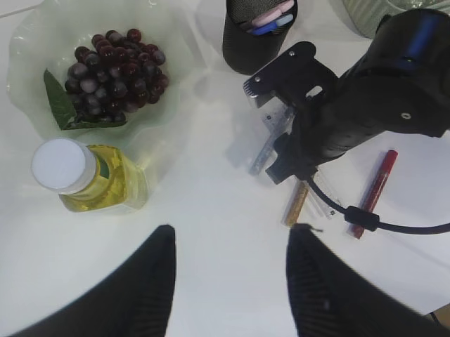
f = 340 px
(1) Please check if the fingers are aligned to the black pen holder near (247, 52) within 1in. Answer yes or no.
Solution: No
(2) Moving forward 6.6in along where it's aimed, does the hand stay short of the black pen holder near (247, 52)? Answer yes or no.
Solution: Yes
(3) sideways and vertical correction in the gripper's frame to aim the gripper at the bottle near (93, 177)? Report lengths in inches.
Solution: It's 4.2in left and 1.5in down in the gripper's frame.
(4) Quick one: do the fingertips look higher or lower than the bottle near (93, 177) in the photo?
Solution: In the photo, the fingertips appear lower than the bottle near (93, 177).
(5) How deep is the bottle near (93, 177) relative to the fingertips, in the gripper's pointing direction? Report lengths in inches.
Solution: The bottle near (93, 177): 5.6in.
